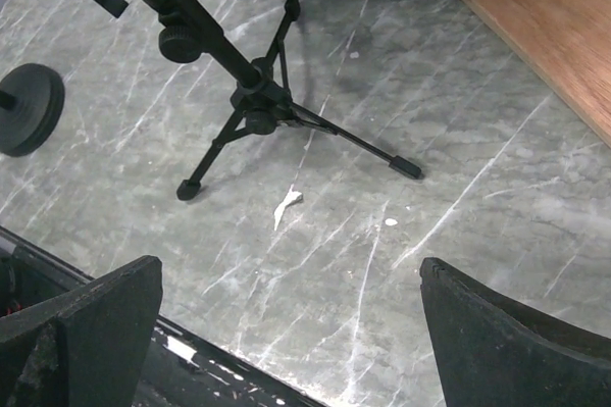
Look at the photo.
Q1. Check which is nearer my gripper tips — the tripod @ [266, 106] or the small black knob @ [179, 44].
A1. small black knob

